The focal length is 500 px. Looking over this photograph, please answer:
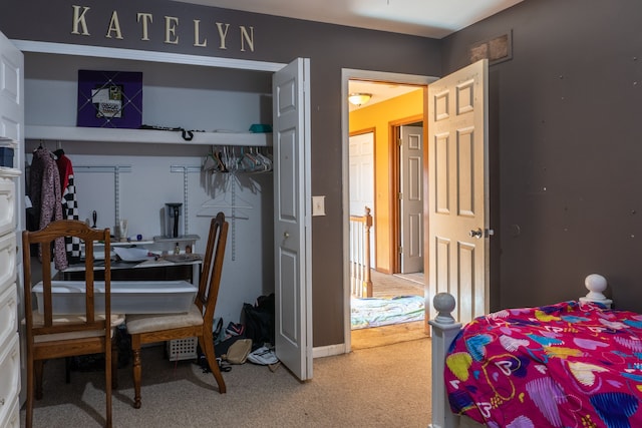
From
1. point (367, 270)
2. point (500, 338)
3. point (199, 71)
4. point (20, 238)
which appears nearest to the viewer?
point (500, 338)

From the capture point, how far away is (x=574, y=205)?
2918mm

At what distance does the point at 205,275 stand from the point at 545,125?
2317 millimetres

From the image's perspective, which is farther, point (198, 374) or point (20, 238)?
point (198, 374)

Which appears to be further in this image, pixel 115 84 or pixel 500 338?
pixel 115 84

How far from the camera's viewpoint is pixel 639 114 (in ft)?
8.36

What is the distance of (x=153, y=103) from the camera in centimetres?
363

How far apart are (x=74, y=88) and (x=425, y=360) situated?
307 cm

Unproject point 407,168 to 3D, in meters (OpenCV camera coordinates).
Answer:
(1.16, -0.61, 6.68)

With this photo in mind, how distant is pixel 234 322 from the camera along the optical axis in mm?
3885

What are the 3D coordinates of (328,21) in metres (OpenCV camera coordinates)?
(0.05, -1.38, 3.58)

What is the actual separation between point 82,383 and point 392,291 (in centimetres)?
356

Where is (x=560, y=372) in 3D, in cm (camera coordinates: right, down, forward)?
(80, 53, 166)

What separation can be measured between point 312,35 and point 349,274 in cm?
175

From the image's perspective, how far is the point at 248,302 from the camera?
394 cm

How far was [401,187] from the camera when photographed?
6.63 meters

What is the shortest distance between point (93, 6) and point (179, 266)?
1772 mm

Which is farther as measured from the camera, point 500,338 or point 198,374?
point 198,374

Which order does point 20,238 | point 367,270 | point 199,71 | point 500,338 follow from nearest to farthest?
point 500,338 < point 20,238 < point 199,71 < point 367,270

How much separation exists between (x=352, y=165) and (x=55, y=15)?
5034 mm

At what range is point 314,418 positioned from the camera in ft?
8.59

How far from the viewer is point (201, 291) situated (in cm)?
317

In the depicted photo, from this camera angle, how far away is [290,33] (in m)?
3.52
